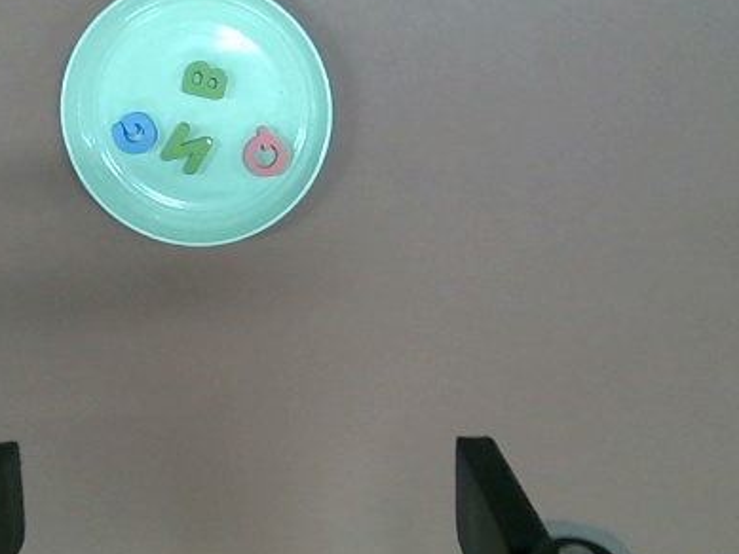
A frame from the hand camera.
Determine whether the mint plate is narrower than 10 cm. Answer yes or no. No.
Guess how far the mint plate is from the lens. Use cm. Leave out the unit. 56.9
